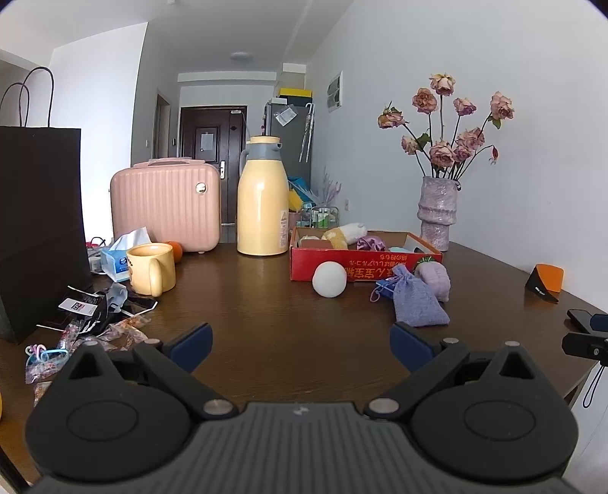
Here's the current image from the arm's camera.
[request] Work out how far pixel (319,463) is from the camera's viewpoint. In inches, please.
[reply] 1.6
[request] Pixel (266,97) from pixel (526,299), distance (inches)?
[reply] 195.5
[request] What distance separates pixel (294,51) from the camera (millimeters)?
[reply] 2980
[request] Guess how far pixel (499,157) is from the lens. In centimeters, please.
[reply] 76.7
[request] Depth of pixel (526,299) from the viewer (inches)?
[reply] 19.4
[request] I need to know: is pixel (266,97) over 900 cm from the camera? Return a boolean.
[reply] False
